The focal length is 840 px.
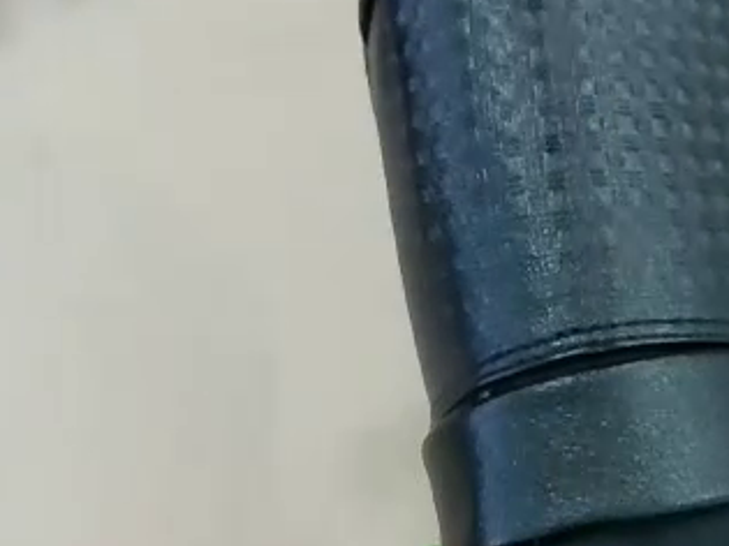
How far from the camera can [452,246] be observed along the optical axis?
0.12 metres

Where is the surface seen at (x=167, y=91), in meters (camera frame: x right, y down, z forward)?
(-0.084, -0.078, 0.348)

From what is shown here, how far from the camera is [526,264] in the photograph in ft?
0.36

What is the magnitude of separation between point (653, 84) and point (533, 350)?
0.135 ft

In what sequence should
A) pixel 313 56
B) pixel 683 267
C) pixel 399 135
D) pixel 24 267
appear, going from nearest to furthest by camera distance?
pixel 683 267, pixel 399 135, pixel 313 56, pixel 24 267

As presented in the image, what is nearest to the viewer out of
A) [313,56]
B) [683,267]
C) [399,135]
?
[683,267]

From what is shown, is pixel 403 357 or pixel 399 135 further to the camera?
pixel 403 357

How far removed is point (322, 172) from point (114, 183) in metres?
0.09

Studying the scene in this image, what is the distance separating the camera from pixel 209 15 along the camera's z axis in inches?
13.51

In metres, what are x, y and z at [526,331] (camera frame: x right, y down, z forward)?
(0.021, 0.008, 0.109)

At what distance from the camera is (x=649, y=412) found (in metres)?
0.10

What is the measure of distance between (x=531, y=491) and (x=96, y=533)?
0.31 meters

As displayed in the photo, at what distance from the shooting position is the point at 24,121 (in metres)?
0.36

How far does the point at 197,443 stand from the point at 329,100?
0.15 meters

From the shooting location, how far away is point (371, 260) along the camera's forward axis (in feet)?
1.11

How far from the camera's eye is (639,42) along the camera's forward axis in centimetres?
11.2

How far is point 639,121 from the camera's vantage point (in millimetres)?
110

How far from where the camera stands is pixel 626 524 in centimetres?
9.8

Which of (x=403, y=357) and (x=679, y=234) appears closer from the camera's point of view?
(x=679, y=234)

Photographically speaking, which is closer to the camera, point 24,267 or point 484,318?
point 484,318

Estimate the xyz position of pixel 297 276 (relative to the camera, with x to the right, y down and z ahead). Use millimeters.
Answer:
(-28, 1, 343)

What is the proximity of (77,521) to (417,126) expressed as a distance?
12.31 inches
